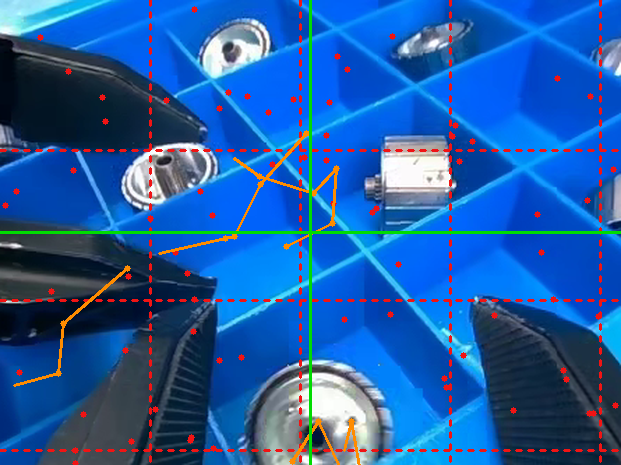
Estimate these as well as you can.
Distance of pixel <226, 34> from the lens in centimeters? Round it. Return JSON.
{"result_cm": 25}
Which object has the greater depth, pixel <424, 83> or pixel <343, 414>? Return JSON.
{"result": "pixel <424, 83>"}
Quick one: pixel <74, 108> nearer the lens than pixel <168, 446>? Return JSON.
{"result": false}
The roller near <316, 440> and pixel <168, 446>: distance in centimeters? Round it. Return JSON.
{"result_cm": 8}
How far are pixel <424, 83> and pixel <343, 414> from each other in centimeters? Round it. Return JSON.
{"result_cm": 13}
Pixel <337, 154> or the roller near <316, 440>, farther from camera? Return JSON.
{"result": "pixel <337, 154>"}
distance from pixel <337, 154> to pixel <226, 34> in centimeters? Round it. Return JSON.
{"result_cm": 9}
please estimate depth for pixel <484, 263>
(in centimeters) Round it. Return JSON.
{"result_cm": 19}
